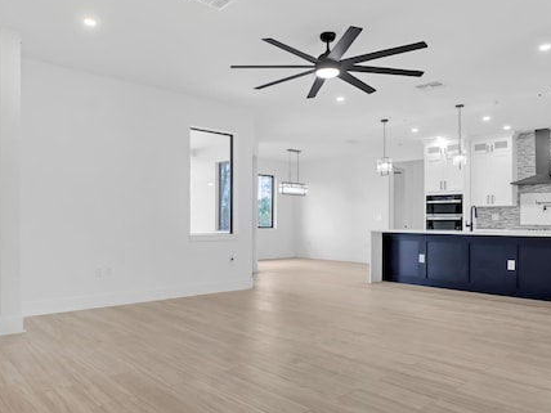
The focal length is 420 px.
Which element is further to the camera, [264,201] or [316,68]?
[264,201]

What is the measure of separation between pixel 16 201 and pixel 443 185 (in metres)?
8.62

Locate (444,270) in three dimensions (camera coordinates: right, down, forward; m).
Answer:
(2.77, 1.07, 7.22)

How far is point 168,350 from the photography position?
3525 millimetres

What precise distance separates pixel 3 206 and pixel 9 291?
0.84 m

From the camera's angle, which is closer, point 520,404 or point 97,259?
point 520,404

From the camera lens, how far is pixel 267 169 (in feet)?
41.8

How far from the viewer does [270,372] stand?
3.07m

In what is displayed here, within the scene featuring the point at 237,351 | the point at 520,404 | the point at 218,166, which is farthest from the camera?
the point at 218,166

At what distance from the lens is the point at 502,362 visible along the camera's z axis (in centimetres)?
349

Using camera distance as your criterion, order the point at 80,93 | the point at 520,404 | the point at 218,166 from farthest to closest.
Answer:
the point at 218,166
the point at 80,93
the point at 520,404

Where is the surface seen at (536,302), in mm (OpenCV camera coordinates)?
(3597, 1349, 6175)

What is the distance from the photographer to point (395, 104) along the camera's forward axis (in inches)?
278

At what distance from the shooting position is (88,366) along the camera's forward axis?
3092 millimetres

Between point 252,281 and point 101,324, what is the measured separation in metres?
3.66

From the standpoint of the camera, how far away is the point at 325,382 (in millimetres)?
2909

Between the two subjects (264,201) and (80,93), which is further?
(264,201)

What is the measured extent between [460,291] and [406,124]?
11.0ft

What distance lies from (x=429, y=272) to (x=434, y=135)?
3.62 meters

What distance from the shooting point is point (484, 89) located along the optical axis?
6303 millimetres

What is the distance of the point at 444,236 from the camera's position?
725 cm

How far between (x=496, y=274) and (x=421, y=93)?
117 inches

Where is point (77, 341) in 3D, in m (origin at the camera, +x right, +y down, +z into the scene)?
(-1.82, 1.24, 3.70)
